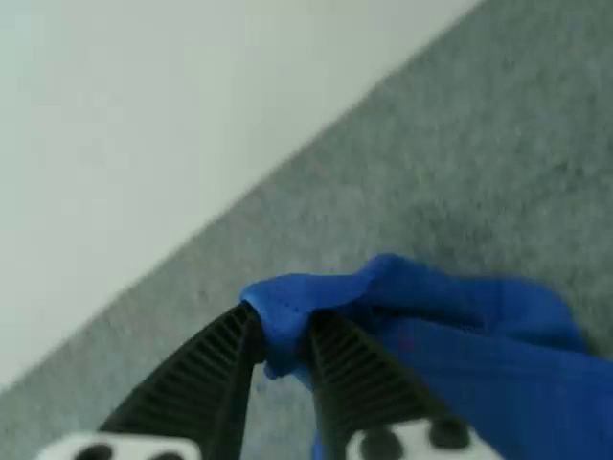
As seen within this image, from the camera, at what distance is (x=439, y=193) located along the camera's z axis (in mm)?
418

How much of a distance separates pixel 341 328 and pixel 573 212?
0.324 meters

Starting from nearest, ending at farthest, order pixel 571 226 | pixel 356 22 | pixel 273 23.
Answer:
pixel 571 226 → pixel 273 23 → pixel 356 22

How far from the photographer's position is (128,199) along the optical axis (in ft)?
1.545

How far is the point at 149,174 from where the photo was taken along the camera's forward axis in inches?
18.35

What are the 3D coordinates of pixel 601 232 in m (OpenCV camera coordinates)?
(0.232, 0.001, 0.340)

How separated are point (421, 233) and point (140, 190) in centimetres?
30.0

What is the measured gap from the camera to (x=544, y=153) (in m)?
0.396

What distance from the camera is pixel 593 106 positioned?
403mm

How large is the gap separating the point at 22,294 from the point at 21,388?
0.122 meters

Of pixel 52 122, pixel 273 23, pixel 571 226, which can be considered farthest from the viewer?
pixel 273 23

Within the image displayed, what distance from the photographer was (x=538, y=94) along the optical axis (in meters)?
0.435

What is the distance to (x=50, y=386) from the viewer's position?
484mm

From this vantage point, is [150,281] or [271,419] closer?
[271,419]

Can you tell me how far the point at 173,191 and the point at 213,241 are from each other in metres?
0.073

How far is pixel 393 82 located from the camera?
20.87 inches

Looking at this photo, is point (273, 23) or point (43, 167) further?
point (273, 23)

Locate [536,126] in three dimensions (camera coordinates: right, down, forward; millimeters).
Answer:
(222, -100, 415)

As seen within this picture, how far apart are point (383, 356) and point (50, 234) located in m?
0.447

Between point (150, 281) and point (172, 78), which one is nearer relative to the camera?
point (172, 78)

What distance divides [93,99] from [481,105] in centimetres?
38.2

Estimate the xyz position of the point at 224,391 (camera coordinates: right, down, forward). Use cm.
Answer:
(-1.7, 3.4, 9.2)

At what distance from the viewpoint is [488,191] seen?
0.398m
